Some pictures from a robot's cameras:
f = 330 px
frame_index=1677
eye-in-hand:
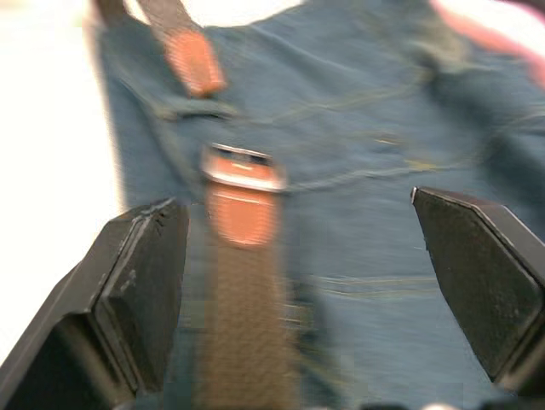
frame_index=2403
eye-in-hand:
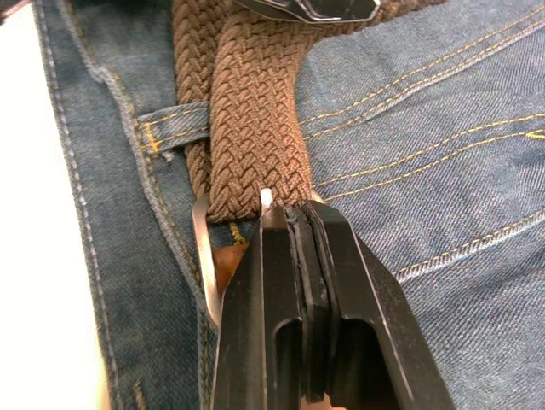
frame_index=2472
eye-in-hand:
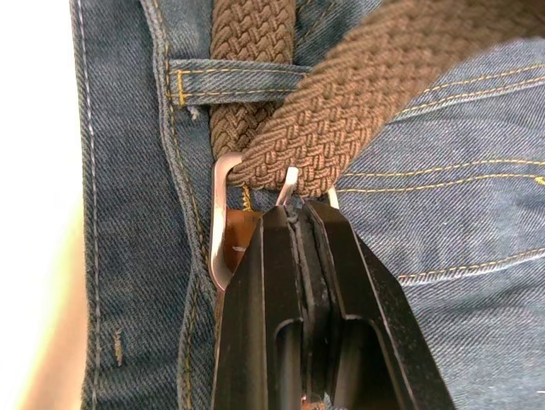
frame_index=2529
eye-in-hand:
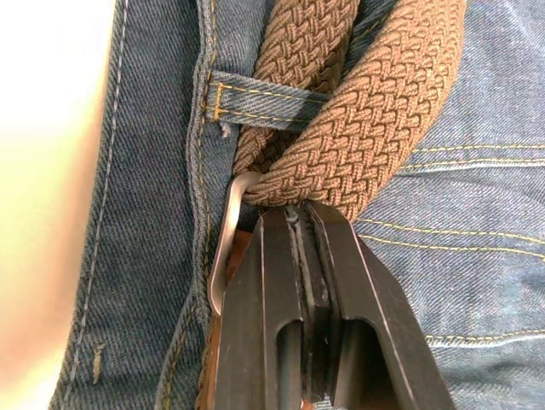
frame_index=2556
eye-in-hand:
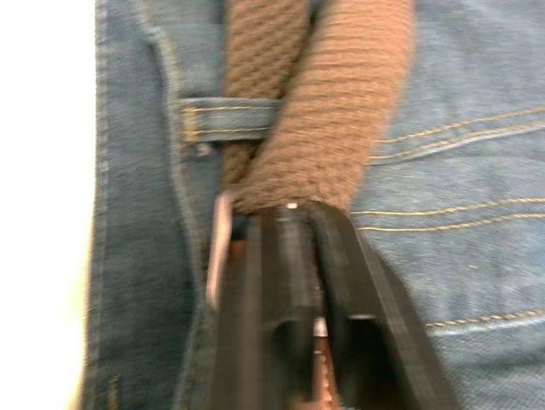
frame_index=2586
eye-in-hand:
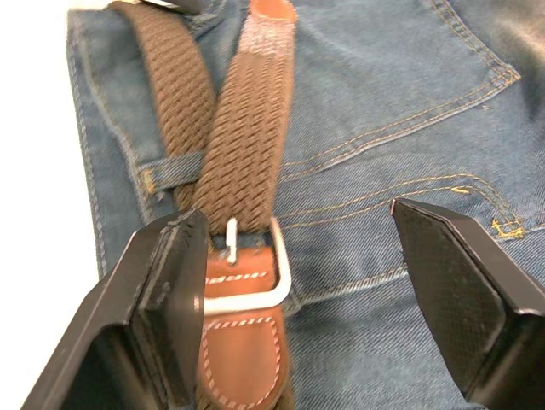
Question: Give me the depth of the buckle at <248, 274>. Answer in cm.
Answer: Approximately 12.2 centimetres.

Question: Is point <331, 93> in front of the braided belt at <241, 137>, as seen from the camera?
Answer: No.

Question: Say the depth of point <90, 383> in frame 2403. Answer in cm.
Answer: Approximately 9.9 centimetres.

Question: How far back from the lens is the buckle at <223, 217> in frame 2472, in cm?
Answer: Approximately 9.9 centimetres.

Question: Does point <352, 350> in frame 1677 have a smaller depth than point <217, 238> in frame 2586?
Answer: No.

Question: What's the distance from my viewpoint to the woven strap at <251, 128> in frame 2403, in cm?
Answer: Approximately 10.6 centimetres.

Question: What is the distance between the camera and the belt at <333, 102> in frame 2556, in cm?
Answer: Approximately 10.6 centimetres.

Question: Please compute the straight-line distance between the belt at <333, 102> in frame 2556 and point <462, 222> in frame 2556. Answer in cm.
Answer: Approximately 6.7 centimetres.

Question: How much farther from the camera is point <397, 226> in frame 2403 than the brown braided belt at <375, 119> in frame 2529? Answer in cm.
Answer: 3.2 centimetres.

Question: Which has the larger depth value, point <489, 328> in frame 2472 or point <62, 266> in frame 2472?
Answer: Point <489, 328> in frame 2472.

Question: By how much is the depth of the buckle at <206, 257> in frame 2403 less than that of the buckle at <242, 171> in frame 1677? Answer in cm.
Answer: 10.4 centimetres.

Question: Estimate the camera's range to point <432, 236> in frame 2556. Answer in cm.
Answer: Approximately 12.1 centimetres.

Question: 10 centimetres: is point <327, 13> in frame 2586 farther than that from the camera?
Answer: Yes.

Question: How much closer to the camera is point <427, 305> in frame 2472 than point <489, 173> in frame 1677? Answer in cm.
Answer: 11.4 centimetres.

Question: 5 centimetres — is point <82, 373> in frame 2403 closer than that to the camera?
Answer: No.

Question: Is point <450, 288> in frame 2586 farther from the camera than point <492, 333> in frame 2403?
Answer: No.

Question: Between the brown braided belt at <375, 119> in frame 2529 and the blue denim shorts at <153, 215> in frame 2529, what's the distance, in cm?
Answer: Approximately 6.7 centimetres.

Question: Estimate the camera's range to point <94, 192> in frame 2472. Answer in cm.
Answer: Approximately 9.9 centimetres.

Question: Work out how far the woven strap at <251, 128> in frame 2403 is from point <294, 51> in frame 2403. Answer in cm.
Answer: Approximately 3.9 centimetres.

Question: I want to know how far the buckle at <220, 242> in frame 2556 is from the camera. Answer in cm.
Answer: Approximately 9.4 centimetres.

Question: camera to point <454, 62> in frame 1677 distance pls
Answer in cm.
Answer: Approximately 30.2 centimetres.

